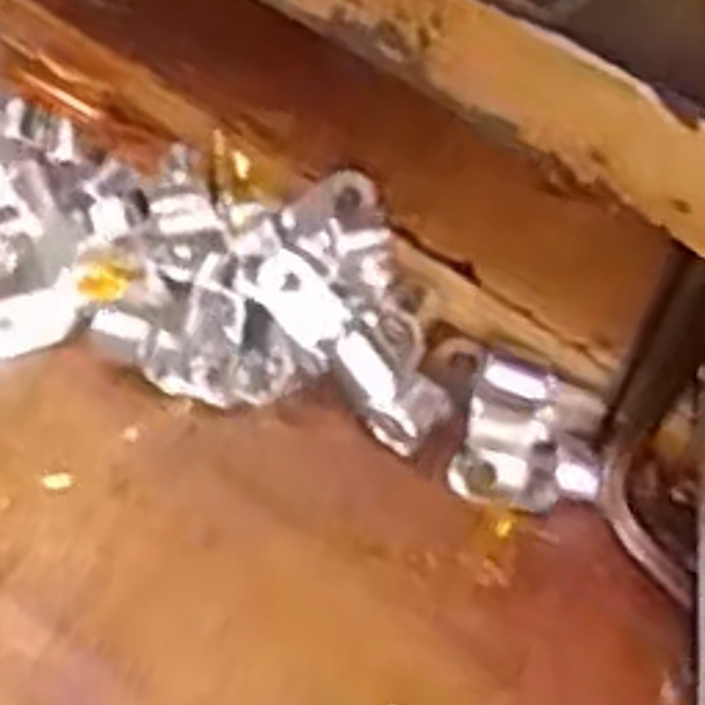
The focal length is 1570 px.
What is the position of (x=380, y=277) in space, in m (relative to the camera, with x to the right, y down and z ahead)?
(0.006, -0.015, 0.319)

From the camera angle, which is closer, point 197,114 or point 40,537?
point 40,537

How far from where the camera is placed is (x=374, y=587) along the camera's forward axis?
284 mm

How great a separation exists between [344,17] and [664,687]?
13.3 cm

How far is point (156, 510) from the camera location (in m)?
0.29

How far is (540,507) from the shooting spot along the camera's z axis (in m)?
0.30

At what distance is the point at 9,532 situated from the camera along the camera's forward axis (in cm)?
29.0

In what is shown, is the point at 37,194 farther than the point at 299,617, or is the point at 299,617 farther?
the point at 37,194

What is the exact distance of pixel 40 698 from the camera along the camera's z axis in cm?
26.9

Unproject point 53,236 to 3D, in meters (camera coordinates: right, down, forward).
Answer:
(-0.063, -0.024, 0.328)

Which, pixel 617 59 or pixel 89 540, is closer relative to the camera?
pixel 617 59

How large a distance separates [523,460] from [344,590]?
4.4cm

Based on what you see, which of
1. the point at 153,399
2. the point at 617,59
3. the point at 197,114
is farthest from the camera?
the point at 197,114

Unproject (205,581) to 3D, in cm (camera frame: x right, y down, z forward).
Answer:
(-2.7, 4.2, 28.5)

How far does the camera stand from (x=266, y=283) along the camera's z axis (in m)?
0.31

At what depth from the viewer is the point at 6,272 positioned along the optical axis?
325 mm

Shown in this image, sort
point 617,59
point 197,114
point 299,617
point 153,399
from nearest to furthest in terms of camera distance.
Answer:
point 617,59, point 299,617, point 153,399, point 197,114

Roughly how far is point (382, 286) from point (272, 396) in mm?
32

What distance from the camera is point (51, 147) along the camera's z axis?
33.5 centimetres

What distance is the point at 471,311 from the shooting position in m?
0.32

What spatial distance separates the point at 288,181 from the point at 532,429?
7.6 centimetres

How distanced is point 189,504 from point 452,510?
1.94 inches
